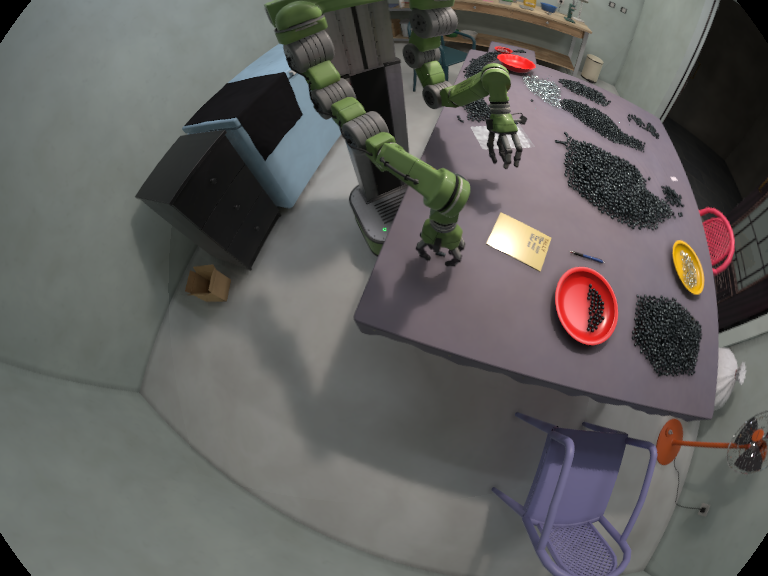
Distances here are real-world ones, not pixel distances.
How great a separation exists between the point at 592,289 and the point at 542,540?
816 millimetres

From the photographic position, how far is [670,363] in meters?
0.502

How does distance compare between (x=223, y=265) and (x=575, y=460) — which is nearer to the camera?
(x=575, y=460)

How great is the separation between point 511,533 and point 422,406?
949 mm

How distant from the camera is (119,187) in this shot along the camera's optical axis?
106.3cm

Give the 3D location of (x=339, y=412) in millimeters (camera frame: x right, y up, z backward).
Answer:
(-234, -654, -1329)

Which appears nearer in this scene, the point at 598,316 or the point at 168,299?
the point at 598,316

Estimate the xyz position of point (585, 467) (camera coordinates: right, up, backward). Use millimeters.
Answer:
(793, -706, -707)

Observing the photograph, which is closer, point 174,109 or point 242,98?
point 242,98

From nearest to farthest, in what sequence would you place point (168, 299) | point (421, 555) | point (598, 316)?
point (598, 316), point (421, 555), point (168, 299)

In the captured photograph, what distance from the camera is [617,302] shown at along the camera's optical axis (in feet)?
2.061

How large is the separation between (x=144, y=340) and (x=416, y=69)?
2434mm

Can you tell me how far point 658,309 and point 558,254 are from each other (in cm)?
43.0

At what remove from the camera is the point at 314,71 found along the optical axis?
55.5 cm

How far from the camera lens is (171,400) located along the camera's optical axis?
57.13 inches

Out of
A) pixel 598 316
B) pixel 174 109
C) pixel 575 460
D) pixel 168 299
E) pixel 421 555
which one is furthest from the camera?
pixel 168 299

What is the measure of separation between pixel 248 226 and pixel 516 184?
148.0 cm

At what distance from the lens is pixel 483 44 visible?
7.512 ft

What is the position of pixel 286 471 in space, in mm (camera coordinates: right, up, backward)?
(-546, -1028, -1232)

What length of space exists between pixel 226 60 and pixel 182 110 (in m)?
0.566

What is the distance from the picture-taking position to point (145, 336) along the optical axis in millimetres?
1540

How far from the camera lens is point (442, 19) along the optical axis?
51.0cm

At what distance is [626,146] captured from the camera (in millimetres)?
840
